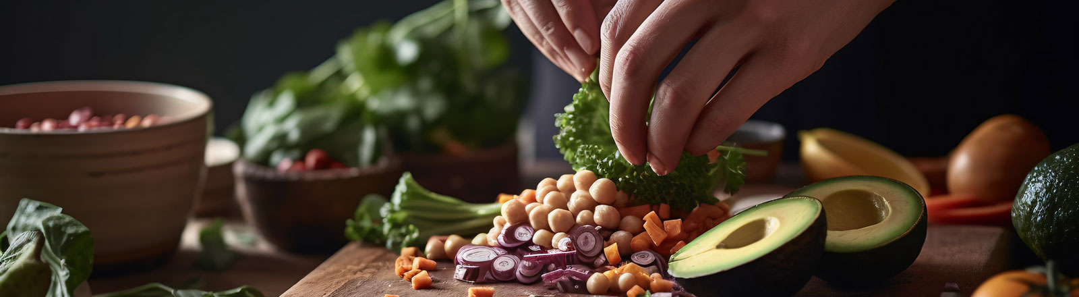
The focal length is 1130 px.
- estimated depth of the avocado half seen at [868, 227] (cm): 59.8
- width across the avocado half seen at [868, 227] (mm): 67
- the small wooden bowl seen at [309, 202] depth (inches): 31.5
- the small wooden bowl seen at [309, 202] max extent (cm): 10.9
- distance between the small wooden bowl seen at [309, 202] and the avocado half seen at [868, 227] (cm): 39.1
